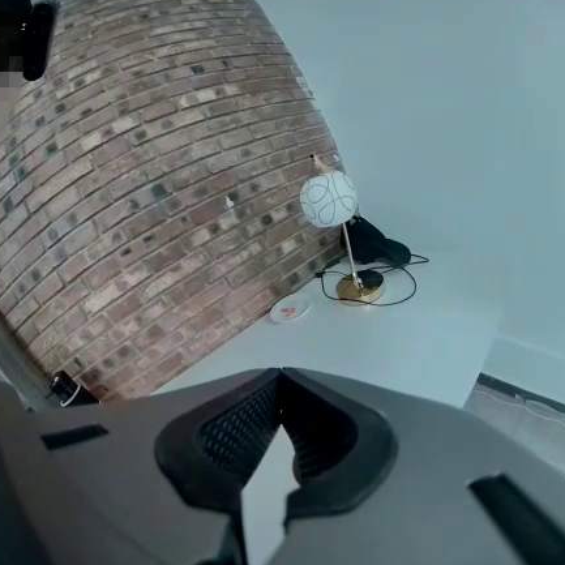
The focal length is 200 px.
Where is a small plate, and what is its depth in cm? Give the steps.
Position in the image: (294, 307)
Opposite edges: (270, 318), (310, 298)
Size in pixels = sqrt((310 - 270)^2 + (318 - 298)^2) = 45 px
Actual size: about 14.9 cm
Distance = focal length * actual size / size in pixels = 200 * 14.9 / 45 = 66.2 cm
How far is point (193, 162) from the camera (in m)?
0.52
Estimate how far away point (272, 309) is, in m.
0.69
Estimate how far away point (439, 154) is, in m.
0.45
